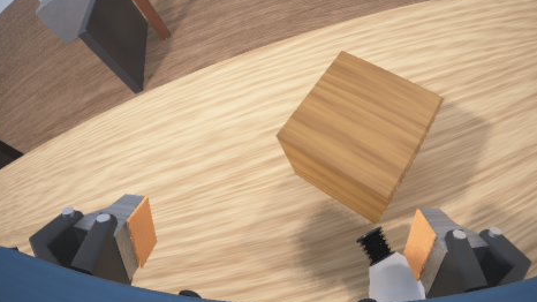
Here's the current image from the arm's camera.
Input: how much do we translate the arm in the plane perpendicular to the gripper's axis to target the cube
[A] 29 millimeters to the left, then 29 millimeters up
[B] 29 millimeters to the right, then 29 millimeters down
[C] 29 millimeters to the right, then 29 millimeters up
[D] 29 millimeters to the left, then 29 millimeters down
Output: [C] 29 millimeters to the right, then 29 millimeters up
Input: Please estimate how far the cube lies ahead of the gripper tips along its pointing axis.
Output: 22 millimeters
